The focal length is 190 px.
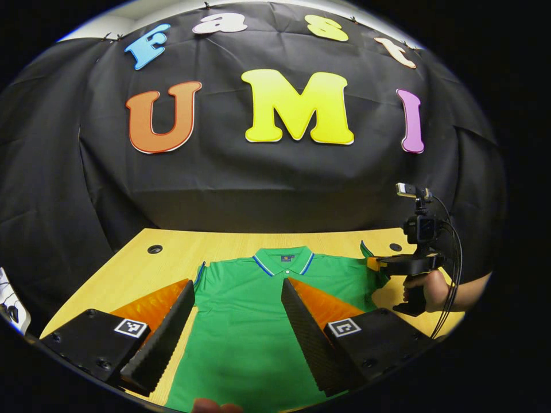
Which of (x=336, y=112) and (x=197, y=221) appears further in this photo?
(x=197, y=221)

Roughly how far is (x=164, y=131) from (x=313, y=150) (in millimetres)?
480

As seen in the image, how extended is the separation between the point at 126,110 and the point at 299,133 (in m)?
0.634

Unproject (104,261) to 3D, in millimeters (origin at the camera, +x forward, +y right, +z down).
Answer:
(492, -720, 274)

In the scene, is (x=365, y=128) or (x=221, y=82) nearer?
(x=221, y=82)

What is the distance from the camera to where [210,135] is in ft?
1.607

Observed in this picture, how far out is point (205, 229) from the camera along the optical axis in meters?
0.609

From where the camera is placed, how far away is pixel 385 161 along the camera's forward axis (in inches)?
20.91

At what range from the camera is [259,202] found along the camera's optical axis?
0.577m

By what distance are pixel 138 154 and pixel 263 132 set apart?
1.433ft

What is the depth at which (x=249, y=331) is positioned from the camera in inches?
10.12

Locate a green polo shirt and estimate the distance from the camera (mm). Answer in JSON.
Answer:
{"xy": [243, 321], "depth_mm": 278}

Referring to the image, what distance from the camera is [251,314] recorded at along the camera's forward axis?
297 millimetres

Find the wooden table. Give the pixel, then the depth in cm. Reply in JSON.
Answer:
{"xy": [220, 244], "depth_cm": 54.5}

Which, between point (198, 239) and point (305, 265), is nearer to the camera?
point (305, 265)

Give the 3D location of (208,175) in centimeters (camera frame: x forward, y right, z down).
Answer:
(53.3, -20.5, -11.2)

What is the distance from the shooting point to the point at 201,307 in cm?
30.1

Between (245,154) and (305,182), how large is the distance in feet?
0.663

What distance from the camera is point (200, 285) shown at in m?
0.363
